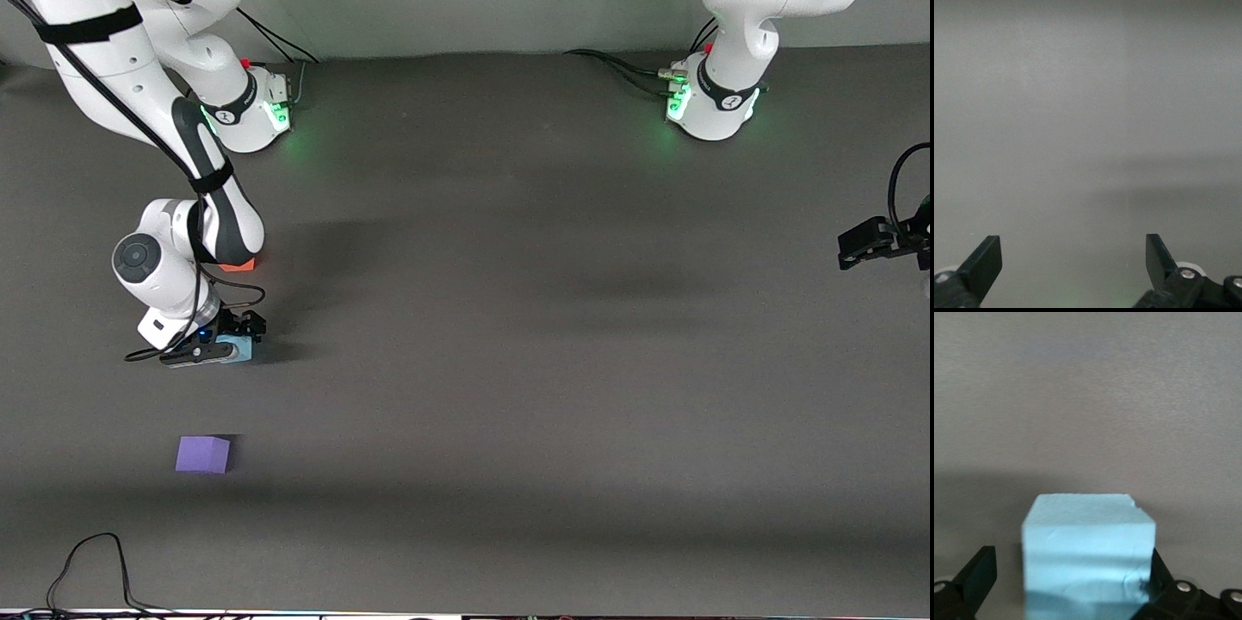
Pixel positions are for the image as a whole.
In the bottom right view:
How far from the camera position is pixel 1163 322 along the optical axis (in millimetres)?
156

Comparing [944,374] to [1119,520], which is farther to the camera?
[944,374]

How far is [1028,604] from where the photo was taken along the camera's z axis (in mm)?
112

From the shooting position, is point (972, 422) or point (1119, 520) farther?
point (972, 422)

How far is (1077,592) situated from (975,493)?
9.1 cm

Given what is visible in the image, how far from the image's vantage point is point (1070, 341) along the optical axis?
153mm

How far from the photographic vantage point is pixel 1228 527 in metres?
0.173

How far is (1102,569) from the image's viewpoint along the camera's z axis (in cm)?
11.2

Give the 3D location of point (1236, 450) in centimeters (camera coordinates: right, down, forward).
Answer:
(9.9, -1.1, 16.8)

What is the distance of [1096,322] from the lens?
0.153m

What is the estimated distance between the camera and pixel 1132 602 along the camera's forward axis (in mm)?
115

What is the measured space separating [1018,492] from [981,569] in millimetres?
49

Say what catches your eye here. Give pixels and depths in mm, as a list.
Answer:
- blue block (1089,556): 111 mm

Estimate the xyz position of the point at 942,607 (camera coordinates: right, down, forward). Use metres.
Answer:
(-0.056, 0.055, 0.092)

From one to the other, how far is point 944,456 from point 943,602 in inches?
3.51

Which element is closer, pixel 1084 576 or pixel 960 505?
pixel 1084 576

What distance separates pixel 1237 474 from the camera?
0.170 m

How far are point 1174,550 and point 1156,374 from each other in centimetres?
11.8
